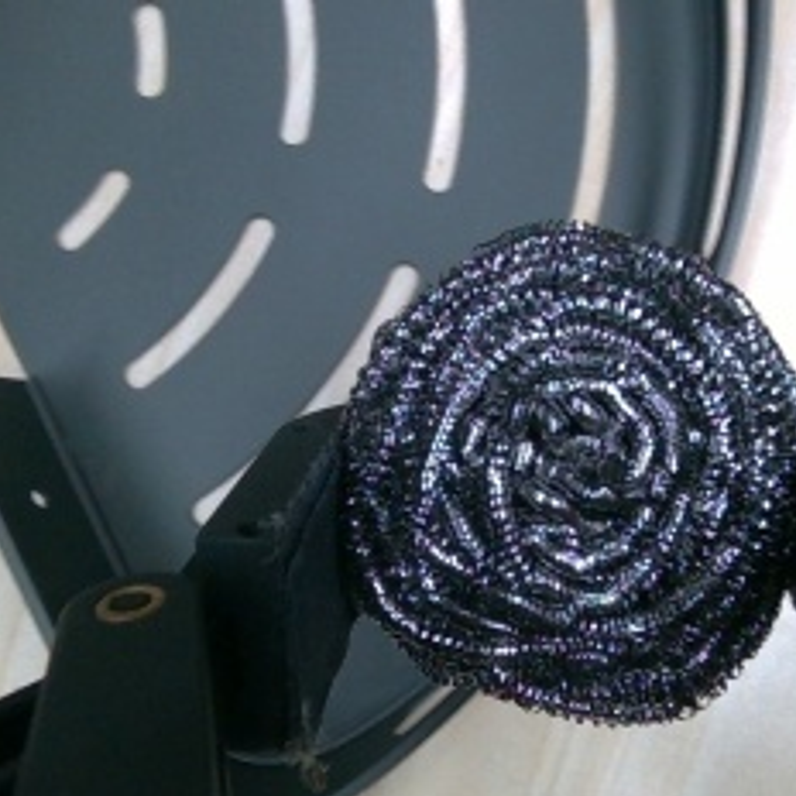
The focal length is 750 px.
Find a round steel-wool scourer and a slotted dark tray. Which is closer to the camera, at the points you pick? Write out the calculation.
Round steel-wool scourer: pixel (578, 423), depth ≈ 8.3 cm
Slotted dark tray: pixel (101, 444), depth ≈ 19.5 cm
Comparison: 8.3 < 19.5
Closer: round steel-wool scourer
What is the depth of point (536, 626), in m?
0.083
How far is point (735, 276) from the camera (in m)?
0.198
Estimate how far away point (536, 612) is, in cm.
8.3
